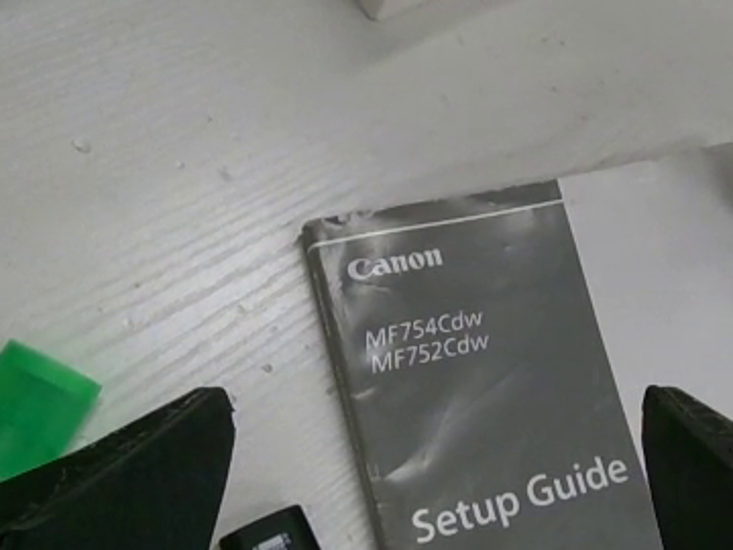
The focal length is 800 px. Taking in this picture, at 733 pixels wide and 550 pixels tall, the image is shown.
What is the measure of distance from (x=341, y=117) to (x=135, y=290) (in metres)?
0.087

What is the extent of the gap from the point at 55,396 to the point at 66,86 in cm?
9.5

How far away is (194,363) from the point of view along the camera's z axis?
235 mm

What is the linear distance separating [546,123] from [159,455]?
211 millimetres

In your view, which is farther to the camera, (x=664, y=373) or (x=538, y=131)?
(x=538, y=131)

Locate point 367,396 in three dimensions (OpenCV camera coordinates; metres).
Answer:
(0.001, 0.036, 0.238)

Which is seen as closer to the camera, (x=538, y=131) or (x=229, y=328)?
(x=229, y=328)

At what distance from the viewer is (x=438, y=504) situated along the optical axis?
9.11 inches

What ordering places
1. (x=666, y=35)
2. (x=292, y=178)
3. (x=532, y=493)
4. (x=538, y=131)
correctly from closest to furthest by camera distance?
1. (x=532, y=493)
2. (x=292, y=178)
3. (x=538, y=131)
4. (x=666, y=35)

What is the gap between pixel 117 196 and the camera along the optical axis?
24.4 cm

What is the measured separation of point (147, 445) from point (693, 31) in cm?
29.1

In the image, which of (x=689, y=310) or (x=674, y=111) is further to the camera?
(x=674, y=111)

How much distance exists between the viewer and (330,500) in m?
0.232

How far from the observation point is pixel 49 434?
0.690 feet

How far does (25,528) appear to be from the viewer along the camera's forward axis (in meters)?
0.086

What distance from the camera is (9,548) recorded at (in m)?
0.082

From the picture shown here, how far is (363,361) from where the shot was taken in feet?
0.788

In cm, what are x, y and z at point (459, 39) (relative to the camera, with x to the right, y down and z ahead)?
(3.4, -8.4, 28.9)

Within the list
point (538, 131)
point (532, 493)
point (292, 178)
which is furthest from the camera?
point (538, 131)

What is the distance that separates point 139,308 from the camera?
0.773ft

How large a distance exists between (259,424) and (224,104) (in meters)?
0.101

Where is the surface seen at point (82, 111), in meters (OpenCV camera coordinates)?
(-0.083, -0.048, 0.249)

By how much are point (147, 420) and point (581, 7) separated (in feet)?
0.821
